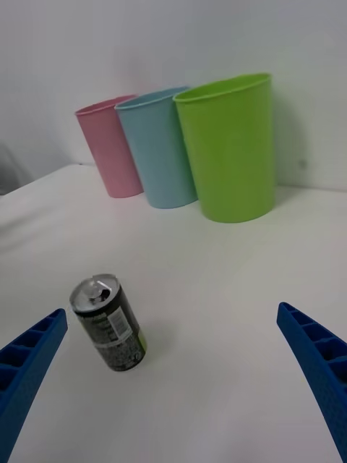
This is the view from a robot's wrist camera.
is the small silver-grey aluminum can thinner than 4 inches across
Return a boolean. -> True
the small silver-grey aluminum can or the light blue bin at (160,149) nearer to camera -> small silver-grey aluminum can
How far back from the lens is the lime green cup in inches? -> 17.6
